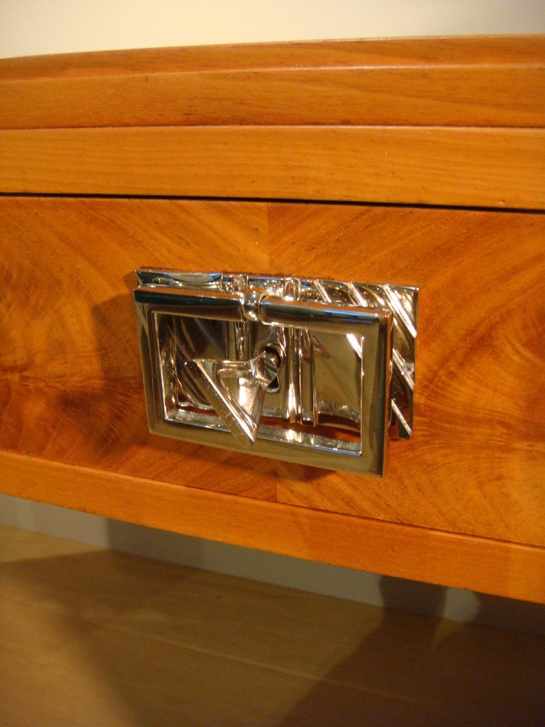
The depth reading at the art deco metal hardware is 29cm.
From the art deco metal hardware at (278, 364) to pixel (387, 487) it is 5cm.
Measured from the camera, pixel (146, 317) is 29cm away.
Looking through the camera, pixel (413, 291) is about 27cm away.
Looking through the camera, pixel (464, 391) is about 28cm away.
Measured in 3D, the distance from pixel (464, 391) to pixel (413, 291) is 3cm.
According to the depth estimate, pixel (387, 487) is 30cm from the camera.
